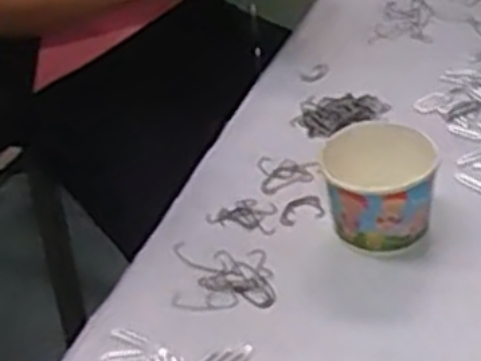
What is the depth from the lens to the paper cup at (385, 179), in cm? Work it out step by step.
Opposite edges: (378, 120), (378, 252)
True span across the view ≈ 10.9 cm
Apparent span = 252 − 120 = 132 px
Focal length ≈ 920 px
Depth = focal length × true span ÷ apparent span = 920 × 10.9 ÷ 132 = 76.0 cm
